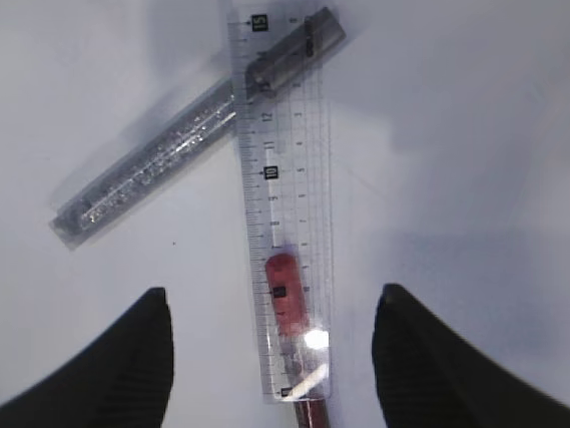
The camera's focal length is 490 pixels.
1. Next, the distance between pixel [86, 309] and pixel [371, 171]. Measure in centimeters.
13.3
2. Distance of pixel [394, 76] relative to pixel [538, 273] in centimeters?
10.4
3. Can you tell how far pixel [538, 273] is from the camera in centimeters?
20.7
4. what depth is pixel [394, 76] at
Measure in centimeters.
17.3
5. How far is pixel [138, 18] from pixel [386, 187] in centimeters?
10.8
